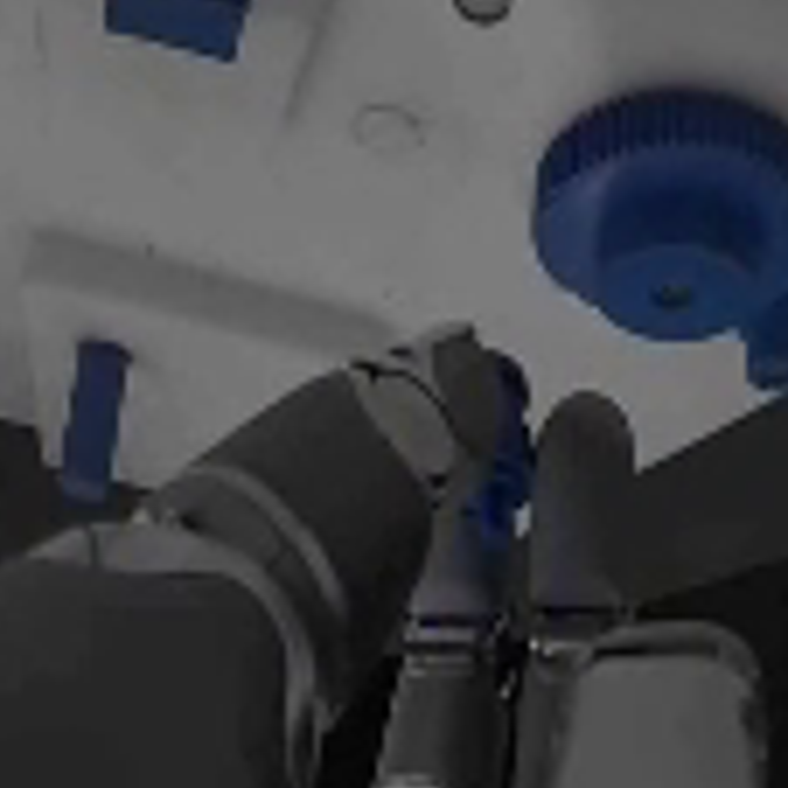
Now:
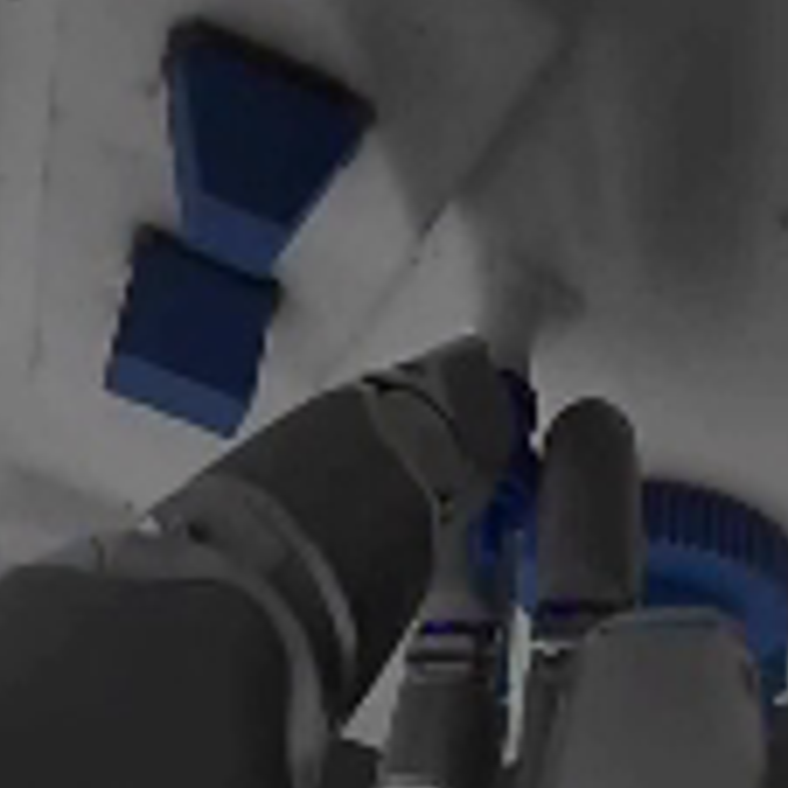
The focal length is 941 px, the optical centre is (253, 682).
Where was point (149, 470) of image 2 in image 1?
[154, 179]
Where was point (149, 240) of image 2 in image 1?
out of view
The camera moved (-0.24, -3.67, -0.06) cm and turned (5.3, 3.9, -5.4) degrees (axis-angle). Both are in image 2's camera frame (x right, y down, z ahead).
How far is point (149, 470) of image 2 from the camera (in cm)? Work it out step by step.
Match in image 1: (154, 179)
Lens distortion: too large to triangulate
Depth by eye ≈ 22.9 cm
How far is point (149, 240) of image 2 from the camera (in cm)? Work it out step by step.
Match in image 1: out of view, so can't triangulate
Depth by eye ≈ 13.2 cm
